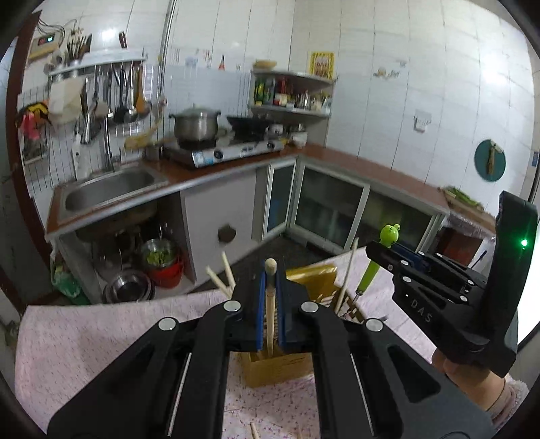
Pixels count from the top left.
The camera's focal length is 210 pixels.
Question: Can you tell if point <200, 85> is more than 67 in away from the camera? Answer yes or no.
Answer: no

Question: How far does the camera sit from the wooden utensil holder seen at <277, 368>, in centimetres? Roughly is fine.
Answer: 19 cm

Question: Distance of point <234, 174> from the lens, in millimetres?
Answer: 1131 mm

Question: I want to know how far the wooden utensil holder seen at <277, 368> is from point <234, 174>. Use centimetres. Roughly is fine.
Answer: 104 cm

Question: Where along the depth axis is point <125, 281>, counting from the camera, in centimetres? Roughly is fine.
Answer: 92 cm

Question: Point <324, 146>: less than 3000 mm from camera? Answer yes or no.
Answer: yes

